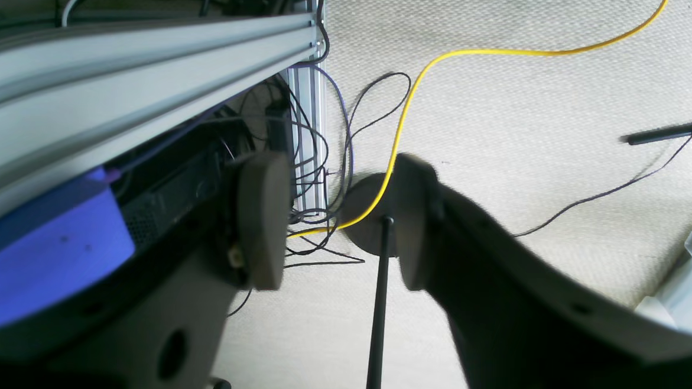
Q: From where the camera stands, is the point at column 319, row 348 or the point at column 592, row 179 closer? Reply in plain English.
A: Of the point at column 592, row 179 and the point at column 319, row 348, the one nearer the lens is the point at column 592, row 179.
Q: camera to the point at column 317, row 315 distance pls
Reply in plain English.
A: The range from the camera to the point at column 317, row 315 is 903 mm.
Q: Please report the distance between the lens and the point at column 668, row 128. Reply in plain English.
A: The camera sees the point at column 668, row 128 at a depth of 547 mm.
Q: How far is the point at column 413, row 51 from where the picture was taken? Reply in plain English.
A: From the lens, the point at column 413, row 51 is about 550 mm away.
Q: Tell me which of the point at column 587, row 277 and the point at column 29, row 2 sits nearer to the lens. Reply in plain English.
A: Between the point at column 29, row 2 and the point at column 587, row 277, the nearer to the camera turns out to be the point at column 29, row 2.
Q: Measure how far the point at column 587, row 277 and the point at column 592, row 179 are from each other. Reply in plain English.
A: The distance separating the point at column 587, row 277 and the point at column 592, row 179 is roughly 253 mm.
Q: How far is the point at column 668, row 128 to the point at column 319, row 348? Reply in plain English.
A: The point at column 319, row 348 lies at a distance from the point at column 668, row 128 of about 950 mm.
